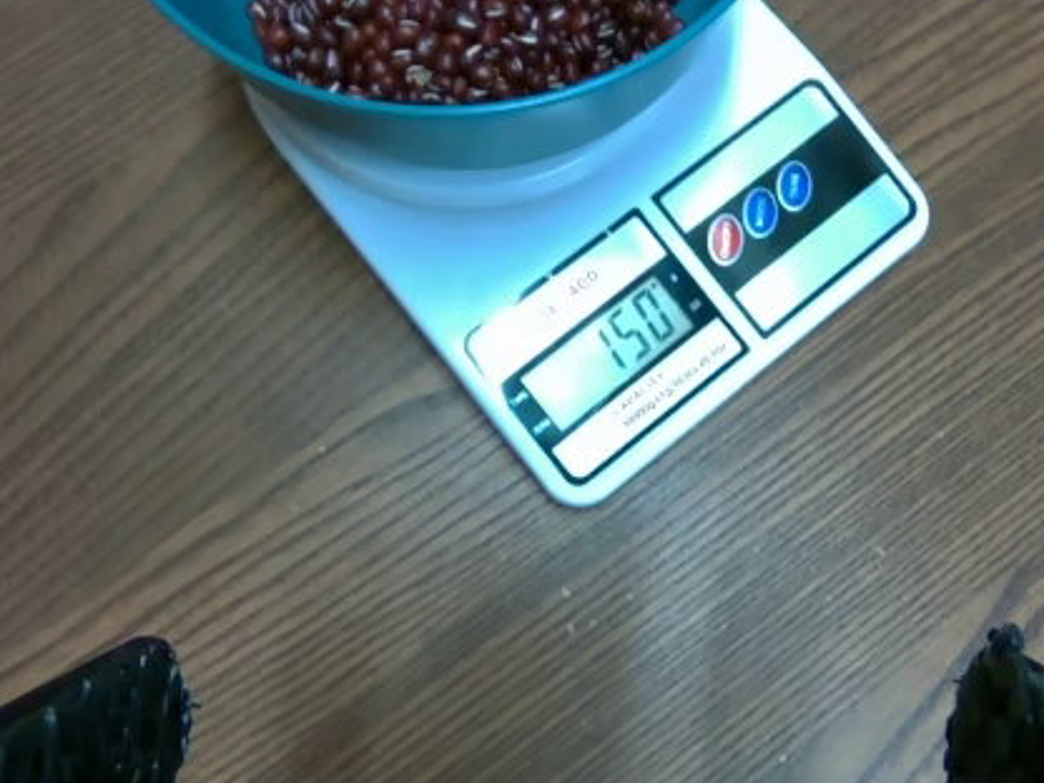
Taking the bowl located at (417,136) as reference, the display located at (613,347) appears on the right side in the photo.
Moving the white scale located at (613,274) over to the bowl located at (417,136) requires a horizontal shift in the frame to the left.
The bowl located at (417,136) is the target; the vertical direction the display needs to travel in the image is up.
